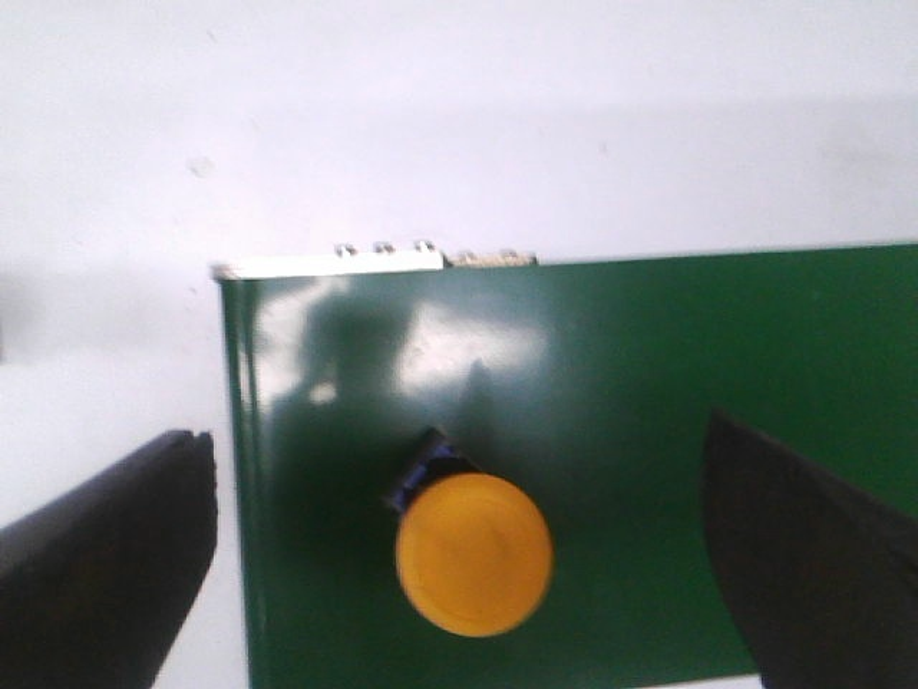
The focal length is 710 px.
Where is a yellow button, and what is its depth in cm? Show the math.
Position in the image: (474, 544)
Edges: (396, 555), (551, 555)
Span in the image = 551 − 396 = 155 px
Real span ≈ 3.6 cm
Depth = focal length × real span ÷ span in the image = 710 × 3.6 ÷ 155 = 16.5 cm
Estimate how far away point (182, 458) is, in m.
0.10
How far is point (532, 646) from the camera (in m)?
0.24
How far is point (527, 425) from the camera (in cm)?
24.8
